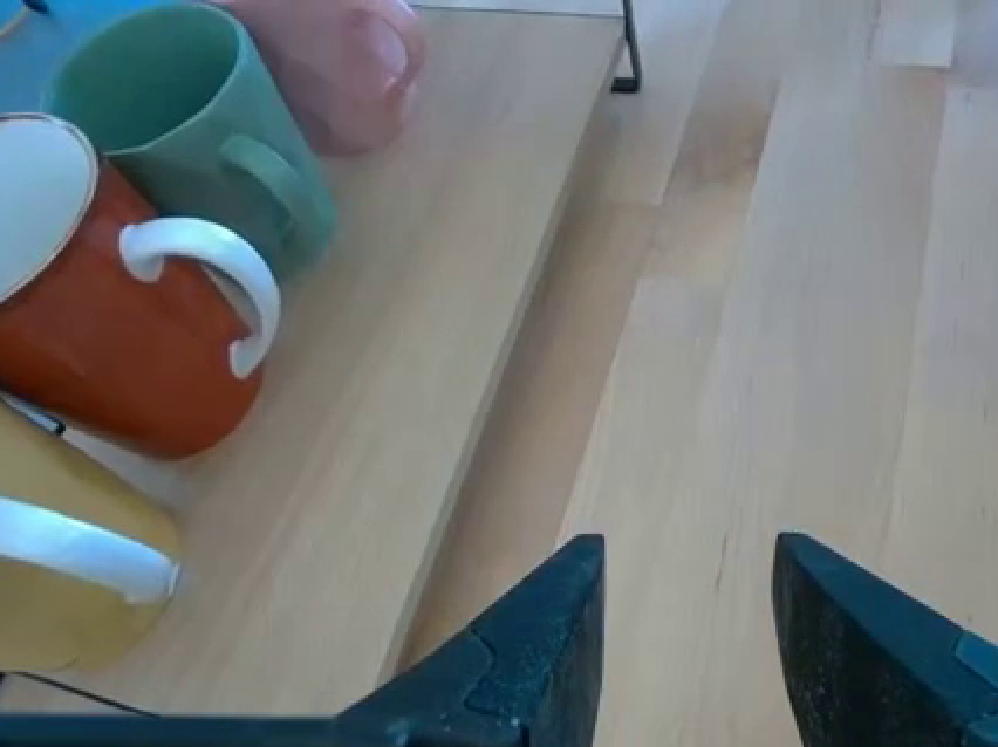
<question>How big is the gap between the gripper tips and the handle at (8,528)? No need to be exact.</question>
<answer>21 cm</answer>
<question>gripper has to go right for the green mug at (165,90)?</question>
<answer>no</answer>
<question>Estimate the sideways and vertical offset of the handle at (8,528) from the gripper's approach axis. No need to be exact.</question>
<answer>left by 18 cm; down by 4 cm</answer>
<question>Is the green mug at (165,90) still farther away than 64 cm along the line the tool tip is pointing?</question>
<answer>no</answer>
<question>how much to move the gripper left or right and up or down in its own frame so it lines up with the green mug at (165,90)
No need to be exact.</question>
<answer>left by 21 cm; up by 8 cm</answer>
